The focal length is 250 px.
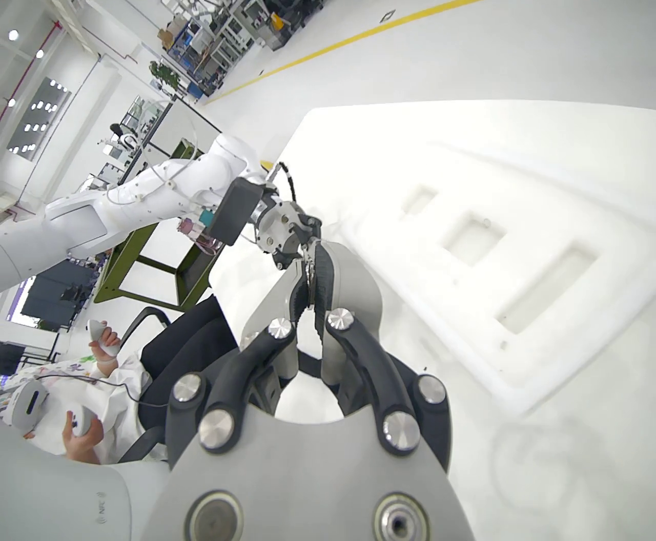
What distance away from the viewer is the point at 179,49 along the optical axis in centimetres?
426.1

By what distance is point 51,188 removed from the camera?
187.33 inches

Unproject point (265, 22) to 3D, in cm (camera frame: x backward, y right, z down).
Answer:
(-317.0, -70.0, -327.4)

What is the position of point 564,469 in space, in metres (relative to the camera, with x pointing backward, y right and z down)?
(-0.173, 0.206, 0.173)

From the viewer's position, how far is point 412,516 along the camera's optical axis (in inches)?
1.74

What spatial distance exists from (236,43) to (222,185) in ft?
18.522

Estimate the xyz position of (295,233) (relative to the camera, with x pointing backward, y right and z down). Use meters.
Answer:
(-0.321, -0.029, -0.036)

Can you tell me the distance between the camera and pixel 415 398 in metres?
0.068

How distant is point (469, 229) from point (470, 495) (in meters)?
0.268

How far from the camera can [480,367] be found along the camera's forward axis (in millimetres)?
213

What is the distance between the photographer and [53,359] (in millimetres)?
4877

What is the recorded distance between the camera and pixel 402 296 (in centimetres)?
28.7

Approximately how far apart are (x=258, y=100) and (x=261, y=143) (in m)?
1.085

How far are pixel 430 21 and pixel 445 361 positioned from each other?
217.6 centimetres

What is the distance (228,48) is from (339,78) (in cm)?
384.1

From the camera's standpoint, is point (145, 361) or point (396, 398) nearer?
point (396, 398)

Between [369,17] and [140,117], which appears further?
[140,117]

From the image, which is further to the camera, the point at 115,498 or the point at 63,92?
the point at 63,92

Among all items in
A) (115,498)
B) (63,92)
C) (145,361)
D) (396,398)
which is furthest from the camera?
(63,92)

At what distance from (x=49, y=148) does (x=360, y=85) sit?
6541 millimetres

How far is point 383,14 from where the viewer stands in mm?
1899

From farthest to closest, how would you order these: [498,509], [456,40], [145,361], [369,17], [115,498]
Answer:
[369,17]
[456,40]
[145,361]
[115,498]
[498,509]

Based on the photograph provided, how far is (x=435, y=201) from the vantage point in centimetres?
30.6
